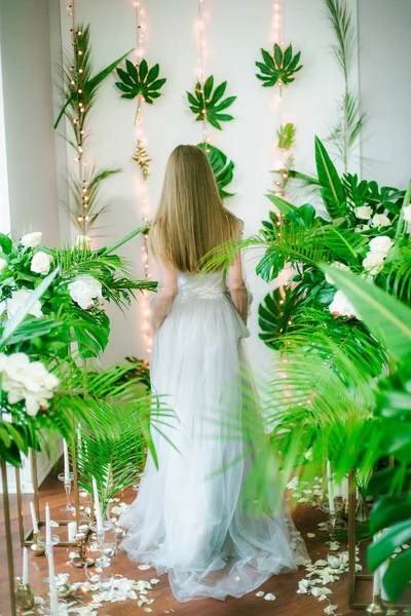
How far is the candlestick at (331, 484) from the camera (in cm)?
304.3
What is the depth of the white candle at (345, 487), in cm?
325.4
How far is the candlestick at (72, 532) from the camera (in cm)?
300.6
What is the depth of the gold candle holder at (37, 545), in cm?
290.2
